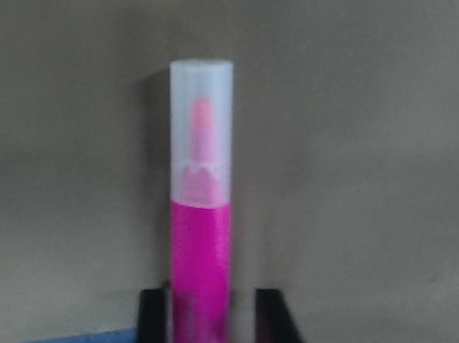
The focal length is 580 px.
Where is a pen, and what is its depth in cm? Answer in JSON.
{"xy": [202, 83], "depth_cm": 13.7}
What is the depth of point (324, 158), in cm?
15.7
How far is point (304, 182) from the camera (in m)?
0.158
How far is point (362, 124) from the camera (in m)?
0.154
